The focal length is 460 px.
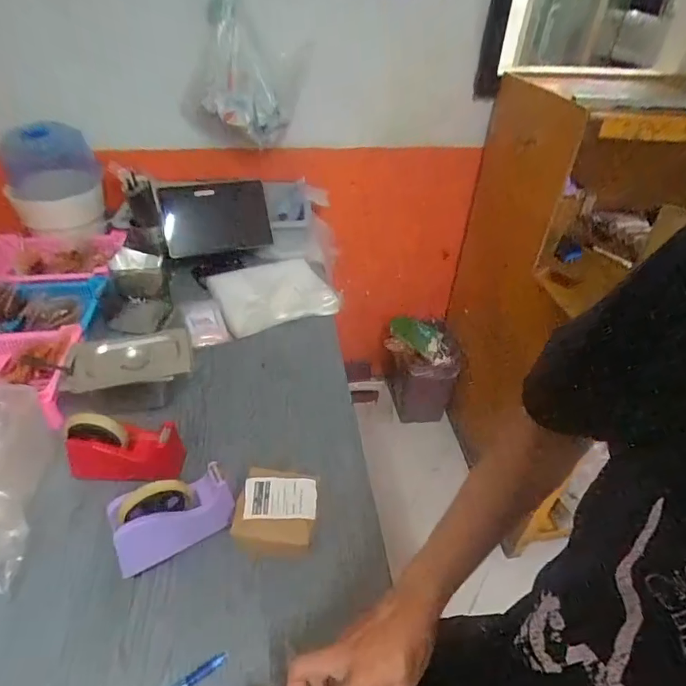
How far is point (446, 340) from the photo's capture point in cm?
169.7

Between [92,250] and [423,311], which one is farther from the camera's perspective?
[423,311]

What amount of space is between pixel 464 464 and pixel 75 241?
1.512 metres

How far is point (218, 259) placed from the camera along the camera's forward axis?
1.110 m

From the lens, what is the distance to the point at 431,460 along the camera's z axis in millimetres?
1796

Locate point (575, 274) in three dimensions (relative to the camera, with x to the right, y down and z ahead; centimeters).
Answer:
(66.2, -19.4, 130.6)

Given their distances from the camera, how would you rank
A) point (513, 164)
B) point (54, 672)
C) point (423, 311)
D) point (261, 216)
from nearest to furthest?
1. point (54, 672)
2. point (261, 216)
3. point (513, 164)
4. point (423, 311)

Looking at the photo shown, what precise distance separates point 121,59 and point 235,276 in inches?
18.28

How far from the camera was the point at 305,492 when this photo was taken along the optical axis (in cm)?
61.3

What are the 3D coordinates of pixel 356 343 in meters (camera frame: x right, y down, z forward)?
(0.054, 0.001, 1.786)

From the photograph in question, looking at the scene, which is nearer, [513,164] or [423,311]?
[513,164]

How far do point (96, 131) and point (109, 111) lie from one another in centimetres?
13.0

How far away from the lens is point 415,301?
185.0cm

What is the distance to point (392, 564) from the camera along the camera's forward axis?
1551 mm

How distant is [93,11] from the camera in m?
0.782

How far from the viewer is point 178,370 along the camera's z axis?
0.743 meters

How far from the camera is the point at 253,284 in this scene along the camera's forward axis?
1.039m

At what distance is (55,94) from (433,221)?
3.924 ft

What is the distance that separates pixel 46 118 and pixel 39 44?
26.7 cm

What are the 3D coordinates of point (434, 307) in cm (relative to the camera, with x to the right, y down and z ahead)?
(38.2, -15.0, 191.6)

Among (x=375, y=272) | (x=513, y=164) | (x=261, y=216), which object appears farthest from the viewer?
(x=375, y=272)

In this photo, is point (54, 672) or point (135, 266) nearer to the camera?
point (54, 672)

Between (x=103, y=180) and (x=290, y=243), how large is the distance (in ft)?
1.704
